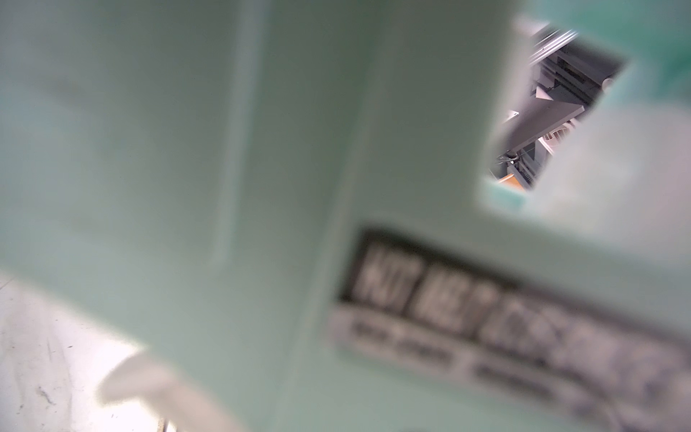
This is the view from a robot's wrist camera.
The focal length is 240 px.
Question: Please report the distance between the lens and the point at [323, 385].
Answer: 0.060 meters

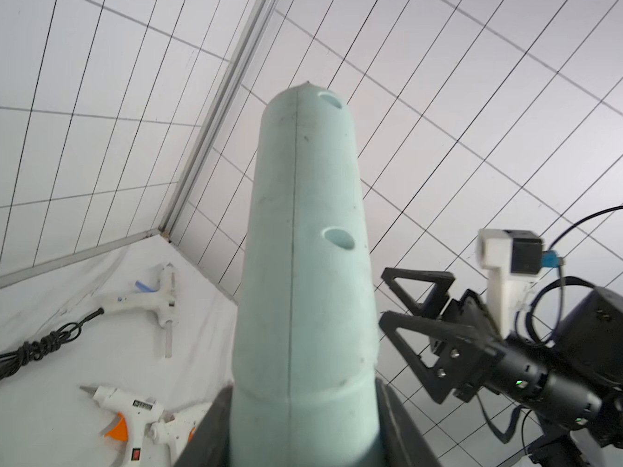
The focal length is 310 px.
Question: Please report the distance between the lens and the point at [222, 273].
Answer: 0.866 meters

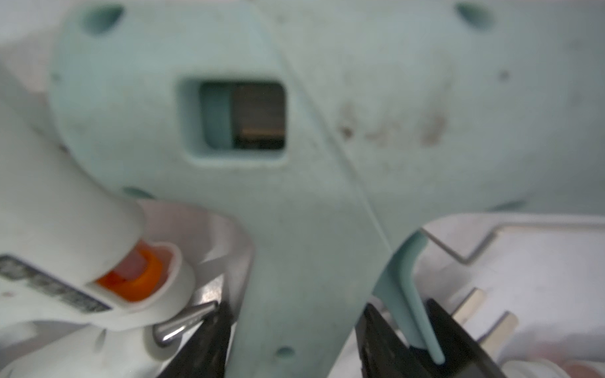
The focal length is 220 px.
Question: Please report the distance between the lens and the point at [493, 309].
Answer: 0.099 meters

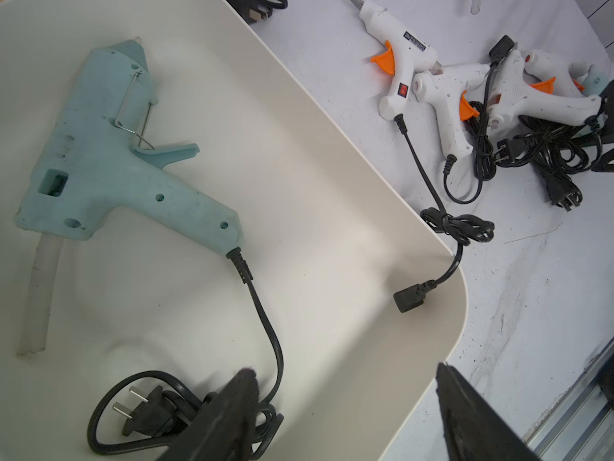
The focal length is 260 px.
Question: Please report the distance between the lens and the point at [246, 446].
Answer: 0.089 meters

